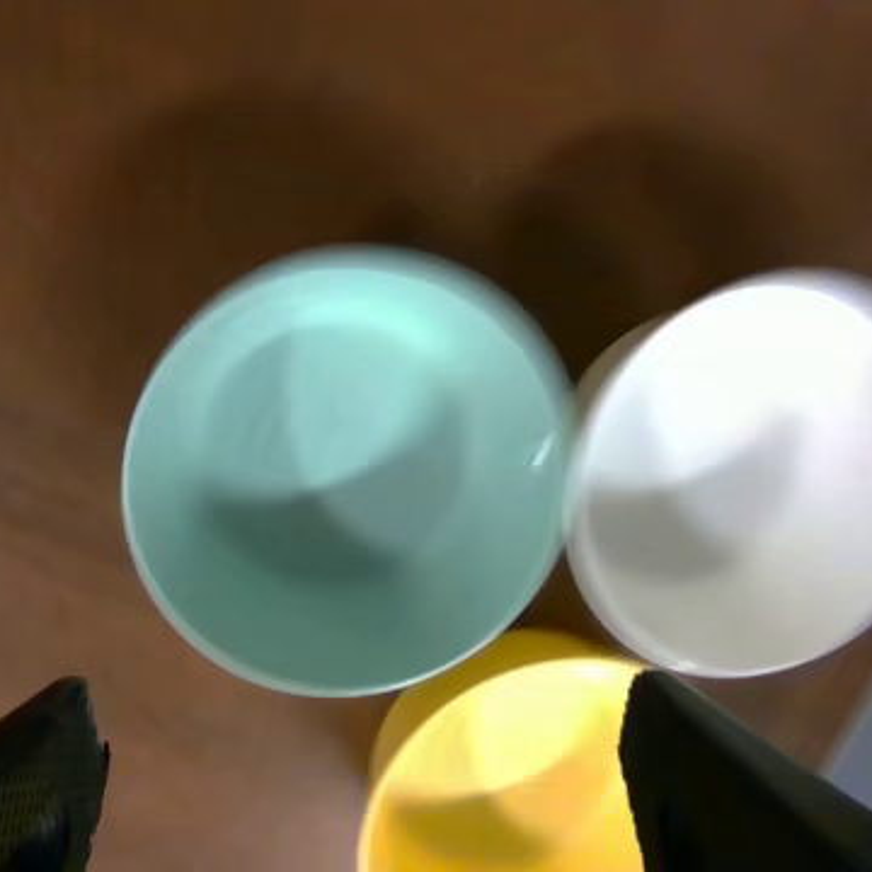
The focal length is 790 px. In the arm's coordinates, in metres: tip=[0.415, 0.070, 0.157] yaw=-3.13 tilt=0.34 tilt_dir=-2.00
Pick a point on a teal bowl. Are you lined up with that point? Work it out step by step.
Teal bowl: at (345, 473)
Going straight down, the gripper lands at: (294, 464)
Gap right in the image: about 0.016 m
Gap up in the image: about -0.004 m
Image right, in the arm's axes = (cos(yaw), sin(yaw)) = (cos(-3.13), sin(-3.13)) = (-1.000, -0.012)
Image up, in the arm's axes = (-sin(yaw), cos(yaw)) = (0.012, -1.000)
Move = gap right * image right + gap up * image up = 0.016 * (-1.000, -0.012) + (-0.004) * (0.012, -1.000) = (-0.016, 0.004) m
Target = tip + move = (0.415, 0.070) + (-0.016, 0.004) = (0.399, 0.074) m
Distance to move = sqrt((-0.016)^2 + 0.004^2) = 0.016 m
Lined up (within 0.02 m)? 0.016 < 0.02, so yes
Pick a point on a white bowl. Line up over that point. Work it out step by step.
White bowl: at (769, 463)
Going straight down, the gripper lands at: (294, 464)
Gap right in the image: about 0.168 m
Gap up in the image: about -0.003 m
Image right, in the arm's axes = (cos(yaw), sin(yaw)) = (cos(-3.13), sin(-3.13)) = (-1.000, -0.012)
Image up, in the arm's axes = (-sin(yaw), cos(yaw)) = (0.012, -1.000)
Move = gap right * image right + gap up * image up = 0.168 * (-1.000, -0.012) + (-0.003) * (0.012, -1.000) = (-0.168, 0.001) m
Target = tip + move = (0.415, 0.070) + (-0.168, 0.001) = (0.247, 0.071) m
Distance to move = sqrt((-0.168)^2 + 0.001^2) = 0.168 m
Lined up already (within 0.02 m)? 0.168 >= 0.02, so no
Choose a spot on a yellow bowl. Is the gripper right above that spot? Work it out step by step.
Yellow bowl: at (500, 790)
Going straight down, the gripper lands at: (294, 464)
Gap right in the image: about 0.075 m
Gap up in the image: about -0.125 m
Image right, in the arm's axes = (cos(yaw), sin(yaw)) = (cos(-3.13), sin(-3.13)) = (-1.000, -0.012)
Image up, in the arm's axes = (-sin(yaw), cos(yaw)) = (0.012, -1.000)
Move = gap right * image right + gap up * image up = 0.075 * (-1.000, -0.012) + (-0.125) * (0.012, -1.000) = (-0.076, 0.124) m
Target = tip + move = (0.415, 0.070) + (-0.076, 0.124) = (0.339, 0.194) m
Distance to move = sqrt((-0.076)^2 + 0.124^2) = 0.145 m
Lined up (within 0.02 m)? 0.145 >= 0.02, so no
